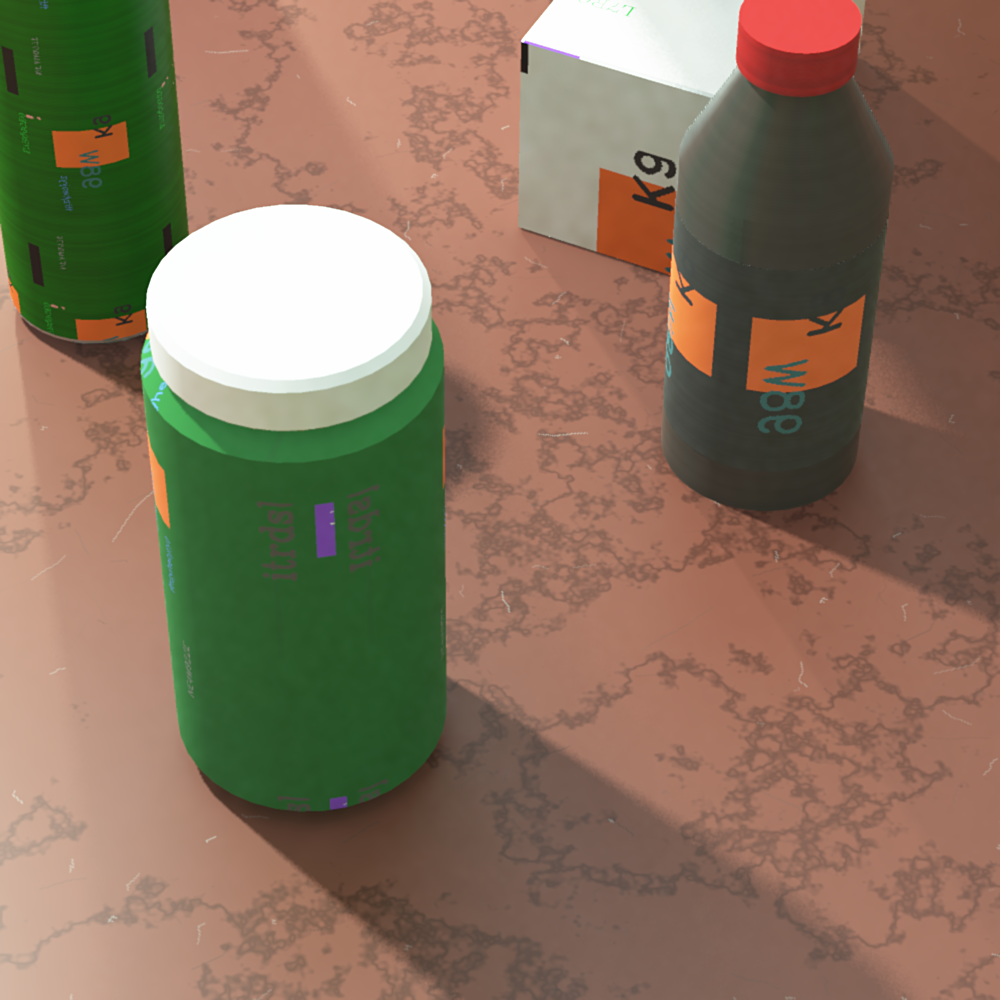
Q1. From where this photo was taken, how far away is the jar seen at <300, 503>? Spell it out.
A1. Twenty-five inches

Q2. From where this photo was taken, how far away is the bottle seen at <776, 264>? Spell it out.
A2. Twenty-nine inches

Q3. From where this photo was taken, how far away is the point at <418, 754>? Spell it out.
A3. Twenty-nine inches

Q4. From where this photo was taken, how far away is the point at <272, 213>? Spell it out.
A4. Twenty-six inches

